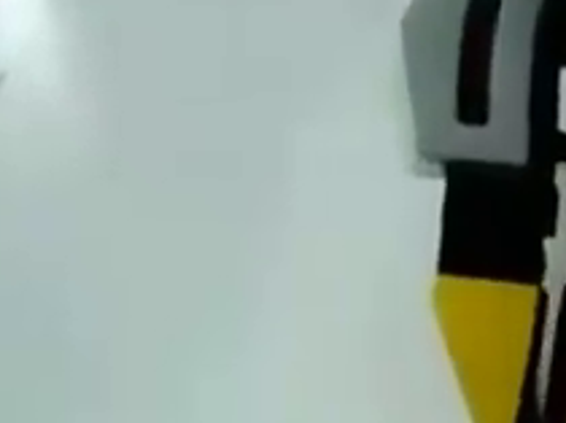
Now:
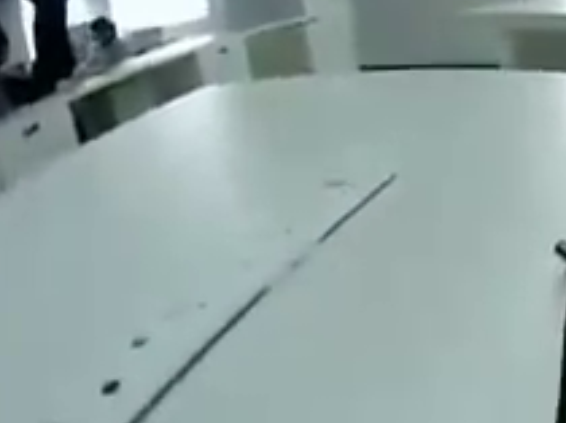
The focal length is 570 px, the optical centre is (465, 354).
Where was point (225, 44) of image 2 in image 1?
out of view
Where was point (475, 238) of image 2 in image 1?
[26, 106]
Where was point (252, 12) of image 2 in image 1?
out of view
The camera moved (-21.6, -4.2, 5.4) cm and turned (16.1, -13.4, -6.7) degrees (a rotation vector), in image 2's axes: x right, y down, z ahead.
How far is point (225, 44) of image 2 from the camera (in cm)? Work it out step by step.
Match in image 1: out of view, so can't triangulate
Depth by eye ~ 252.1 cm
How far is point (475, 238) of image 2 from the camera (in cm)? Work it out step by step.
Match in image 1: (26, 106)
Lens distortion: too large to triangulate
Depth by eye ~ 32.6 cm
